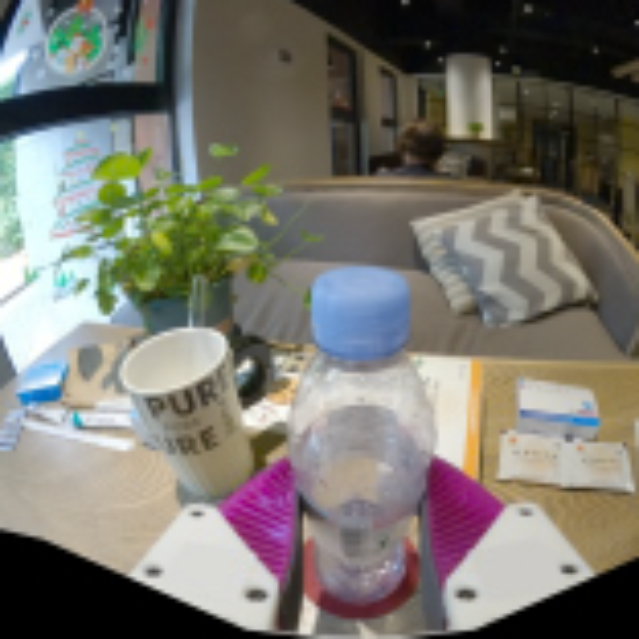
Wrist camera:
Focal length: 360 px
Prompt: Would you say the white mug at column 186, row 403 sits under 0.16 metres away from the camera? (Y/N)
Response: N.

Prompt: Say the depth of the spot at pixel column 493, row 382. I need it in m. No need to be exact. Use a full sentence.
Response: The distance between the lens and the spot at pixel column 493, row 382 is 0.4 metres.

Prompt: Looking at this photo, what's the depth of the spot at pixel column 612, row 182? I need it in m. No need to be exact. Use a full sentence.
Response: The distance between the camera and the spot at pixel column 612, row 182 comes out to 4.0 metres.

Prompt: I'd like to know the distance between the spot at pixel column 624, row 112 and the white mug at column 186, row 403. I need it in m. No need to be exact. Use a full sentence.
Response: The spot at pixel column 624, row 112 and the white mug at column 186, row 403 sit about 6.9 metres from each other.

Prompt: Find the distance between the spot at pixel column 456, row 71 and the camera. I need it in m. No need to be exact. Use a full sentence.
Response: Measured from the camera, the spot at pixel column 456, row 71 is 3.8 metres away.

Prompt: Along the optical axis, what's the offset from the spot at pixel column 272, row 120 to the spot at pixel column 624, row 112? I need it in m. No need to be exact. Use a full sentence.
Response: Subtracting the depth of the spot at pixel column 272, row 120 from that of the spot at pixel column 624, row 112 gives 1.2 metres.

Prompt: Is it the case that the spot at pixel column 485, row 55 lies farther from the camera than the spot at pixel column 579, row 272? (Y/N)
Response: Y.

